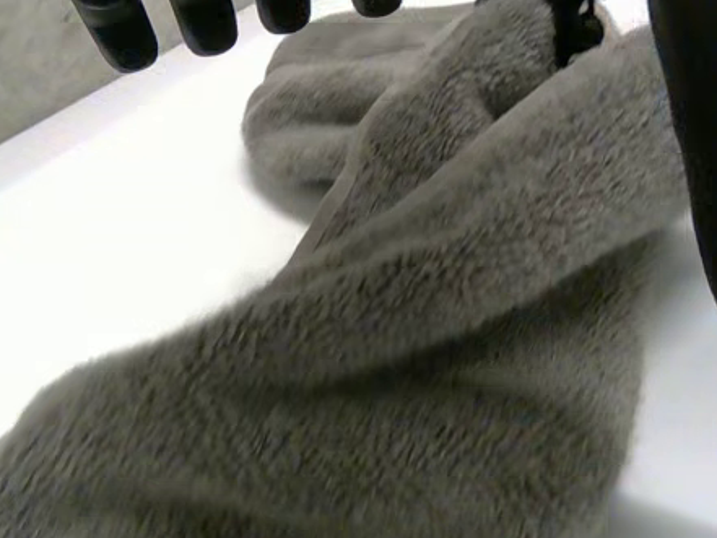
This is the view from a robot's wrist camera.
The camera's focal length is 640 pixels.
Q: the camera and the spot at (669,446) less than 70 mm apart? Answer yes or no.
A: No
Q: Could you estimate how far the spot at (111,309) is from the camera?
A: Estimated at 303 mm.
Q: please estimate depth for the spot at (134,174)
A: The camera is 442 mm from the spot at (134,174).
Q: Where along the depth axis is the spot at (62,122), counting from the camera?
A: Estimated at 637 mm.
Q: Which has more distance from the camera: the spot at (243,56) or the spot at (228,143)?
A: The spot at (243,56) lies farther out.
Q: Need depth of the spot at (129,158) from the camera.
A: 476 mm.
